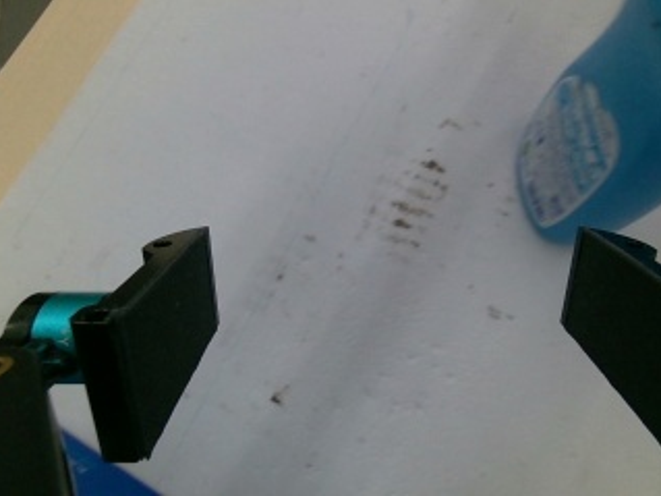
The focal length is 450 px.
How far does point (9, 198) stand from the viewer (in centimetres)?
32.9

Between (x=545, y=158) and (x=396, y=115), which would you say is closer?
(x=545, y=158)

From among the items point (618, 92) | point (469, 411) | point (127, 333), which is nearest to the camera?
point (127, 333)

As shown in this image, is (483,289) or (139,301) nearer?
(139,301)

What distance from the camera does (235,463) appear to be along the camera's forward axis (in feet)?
0.89

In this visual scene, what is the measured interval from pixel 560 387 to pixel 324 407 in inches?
5.58

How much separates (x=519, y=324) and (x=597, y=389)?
0.06m

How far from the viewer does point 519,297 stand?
274 mm

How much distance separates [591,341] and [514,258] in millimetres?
191

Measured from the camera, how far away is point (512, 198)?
0.29 m

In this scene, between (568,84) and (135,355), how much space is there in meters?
0.22

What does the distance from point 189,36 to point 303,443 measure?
11.83 inches

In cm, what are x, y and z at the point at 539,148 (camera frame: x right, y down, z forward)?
(11.8, -5.6, 24.7)

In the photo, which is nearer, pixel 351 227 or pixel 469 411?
pixel 469 411

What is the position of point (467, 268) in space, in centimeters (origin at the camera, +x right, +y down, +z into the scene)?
(8.7, 1.3, 28.2)

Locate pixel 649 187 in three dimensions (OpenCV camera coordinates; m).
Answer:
(0.134, -0.025, 0.182)

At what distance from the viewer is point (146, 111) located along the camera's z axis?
1.094 ft

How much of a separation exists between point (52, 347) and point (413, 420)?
0.747 ft

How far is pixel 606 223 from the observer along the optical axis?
22.3 cm

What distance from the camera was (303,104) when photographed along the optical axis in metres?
0.32

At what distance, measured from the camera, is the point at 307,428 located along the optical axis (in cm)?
27.2

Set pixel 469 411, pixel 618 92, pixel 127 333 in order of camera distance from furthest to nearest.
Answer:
pixel 469 411 > pixel 618 92 > pixel 127 333

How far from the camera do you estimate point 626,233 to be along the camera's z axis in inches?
10.87
